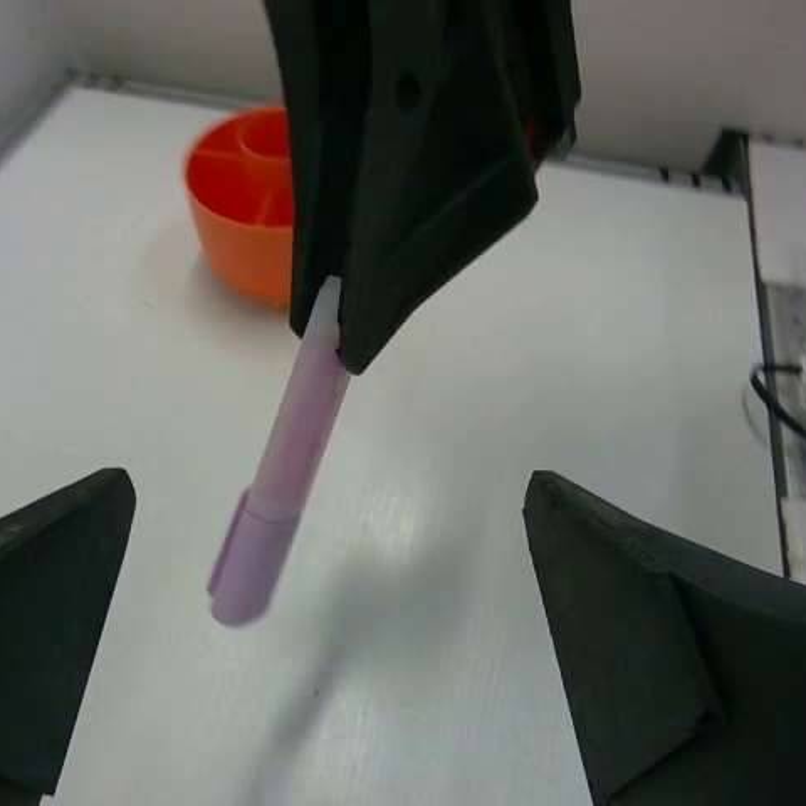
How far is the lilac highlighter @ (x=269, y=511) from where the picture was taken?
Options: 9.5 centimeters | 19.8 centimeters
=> 19.8 centimeters
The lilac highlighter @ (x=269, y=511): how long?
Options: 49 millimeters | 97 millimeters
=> 97 millimeters
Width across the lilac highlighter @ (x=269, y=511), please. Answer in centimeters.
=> 1.7 centimeters
